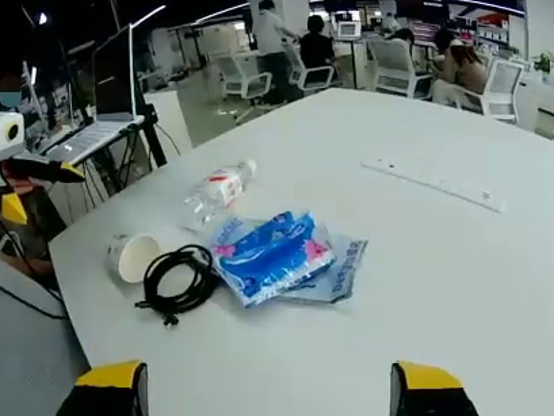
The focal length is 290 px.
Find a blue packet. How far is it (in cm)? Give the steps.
Pixel: (262, 260)
Endpoints: (221, 274), (316, 223)
Size in pixels = sqrt((316 - 221)^2 + (274 - 223)^2) = 108 px
Actual size ≈ 13.5 cm
Distance from the camera = focal length * actual size / size in pixels = 290 * 13.5 / 108 = 36.2 cm
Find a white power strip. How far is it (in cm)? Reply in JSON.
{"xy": [408, 172], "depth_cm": 48.6}
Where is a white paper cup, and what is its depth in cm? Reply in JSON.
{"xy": [132, 254], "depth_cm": 36.6}
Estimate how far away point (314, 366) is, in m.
0.26
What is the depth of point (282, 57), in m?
2.84
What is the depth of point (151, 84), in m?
4.56
